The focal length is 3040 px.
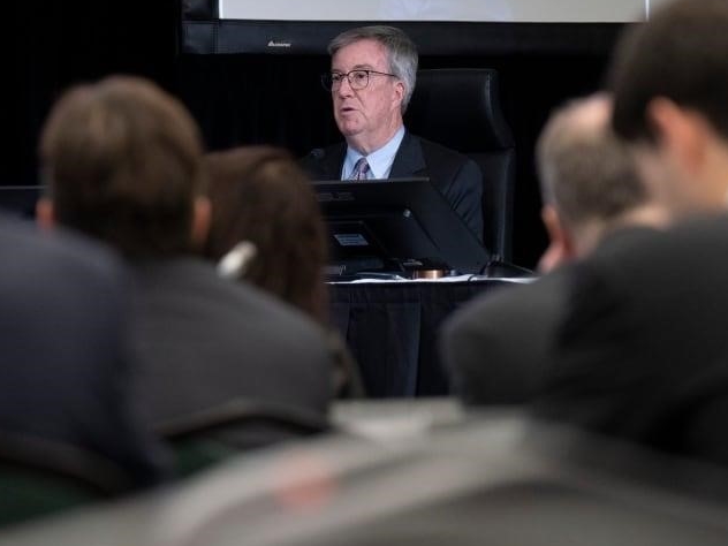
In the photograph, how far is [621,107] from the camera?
307 cm

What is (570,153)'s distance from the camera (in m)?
3.64

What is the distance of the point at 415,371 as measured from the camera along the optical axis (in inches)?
301

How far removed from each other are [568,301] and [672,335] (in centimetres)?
22

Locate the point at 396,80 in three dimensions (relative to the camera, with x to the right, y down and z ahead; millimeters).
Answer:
(110, -647, 10209)

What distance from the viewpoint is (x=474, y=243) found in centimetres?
795

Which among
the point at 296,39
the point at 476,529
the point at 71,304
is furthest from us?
the point at 296,39

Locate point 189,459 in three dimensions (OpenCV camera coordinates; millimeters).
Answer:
(-154, 164, 2691)

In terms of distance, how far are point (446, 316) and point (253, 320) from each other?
14.4ft

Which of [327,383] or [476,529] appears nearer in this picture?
[476,529]

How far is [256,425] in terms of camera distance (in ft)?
8.66

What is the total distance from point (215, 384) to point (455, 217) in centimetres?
456

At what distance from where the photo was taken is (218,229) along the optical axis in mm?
4044

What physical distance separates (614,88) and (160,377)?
55 centimetres

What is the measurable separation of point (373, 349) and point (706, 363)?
197 inches

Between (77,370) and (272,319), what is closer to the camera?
(77,370)

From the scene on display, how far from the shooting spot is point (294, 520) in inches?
40.9

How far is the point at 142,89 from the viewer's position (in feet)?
10.3

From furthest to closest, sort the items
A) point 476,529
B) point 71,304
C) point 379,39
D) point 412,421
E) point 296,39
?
point 296,39, point 379,39, point 412,421, point 71,304, point 476,529

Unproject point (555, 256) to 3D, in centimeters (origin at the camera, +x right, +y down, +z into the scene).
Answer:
(26, -2, 414)

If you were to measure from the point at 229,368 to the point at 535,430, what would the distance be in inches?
74.2

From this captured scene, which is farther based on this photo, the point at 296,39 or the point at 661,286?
the point at 296,39

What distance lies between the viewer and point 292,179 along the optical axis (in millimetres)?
4118
